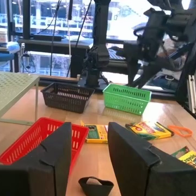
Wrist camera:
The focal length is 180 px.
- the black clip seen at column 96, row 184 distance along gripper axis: 4.9 inches
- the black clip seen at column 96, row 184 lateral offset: Right 1.1 inches
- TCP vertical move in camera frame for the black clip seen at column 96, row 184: Down
